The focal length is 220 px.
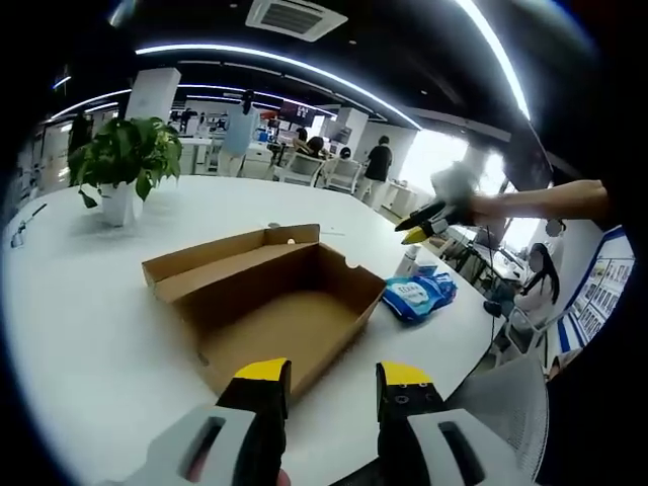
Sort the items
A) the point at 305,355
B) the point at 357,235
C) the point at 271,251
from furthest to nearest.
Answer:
the point at 357,235 → the point at 271,251 → the point at 305,355

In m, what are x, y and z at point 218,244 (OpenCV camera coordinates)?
(-0.227, -0.037, 0.374)

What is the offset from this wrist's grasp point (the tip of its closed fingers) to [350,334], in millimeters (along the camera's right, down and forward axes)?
(28, 55, 180)

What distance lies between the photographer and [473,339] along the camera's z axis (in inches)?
17.25

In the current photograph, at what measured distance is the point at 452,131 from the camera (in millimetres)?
3542

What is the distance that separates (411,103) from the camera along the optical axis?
3.508 metres

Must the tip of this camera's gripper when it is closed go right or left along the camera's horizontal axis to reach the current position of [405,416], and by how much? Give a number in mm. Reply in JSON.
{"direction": "right", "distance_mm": 28}

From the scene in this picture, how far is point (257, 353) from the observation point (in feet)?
0.856

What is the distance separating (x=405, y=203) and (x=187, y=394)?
4.741m

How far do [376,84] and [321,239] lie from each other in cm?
453.8

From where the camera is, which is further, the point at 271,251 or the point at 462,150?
the point at 462,150

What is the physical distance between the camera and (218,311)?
26.4cm

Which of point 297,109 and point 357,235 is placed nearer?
point 357,235

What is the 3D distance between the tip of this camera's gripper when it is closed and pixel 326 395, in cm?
17.1

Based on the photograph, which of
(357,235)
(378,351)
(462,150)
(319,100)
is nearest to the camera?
(378,351)

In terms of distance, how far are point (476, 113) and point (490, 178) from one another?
55.47 inches

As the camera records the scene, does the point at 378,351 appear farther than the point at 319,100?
No

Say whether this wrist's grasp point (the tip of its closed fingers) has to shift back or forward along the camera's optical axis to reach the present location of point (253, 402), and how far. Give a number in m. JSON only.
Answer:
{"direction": "back", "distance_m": 0.064}

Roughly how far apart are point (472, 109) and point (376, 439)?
4.514 meters

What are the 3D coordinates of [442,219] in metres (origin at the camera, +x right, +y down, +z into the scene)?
(0.207, -0.084, 0.361)

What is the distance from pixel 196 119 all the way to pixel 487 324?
5.647 m

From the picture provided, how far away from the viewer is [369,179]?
10.627ft

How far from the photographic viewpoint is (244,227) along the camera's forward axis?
1.797 ft

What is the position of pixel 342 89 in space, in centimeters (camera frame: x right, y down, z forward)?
(20.0, -396.0, 366.4)

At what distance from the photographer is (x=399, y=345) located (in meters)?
0.362

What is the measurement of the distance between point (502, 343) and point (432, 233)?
68.04 inches

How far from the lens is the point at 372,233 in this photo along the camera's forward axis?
0.830m
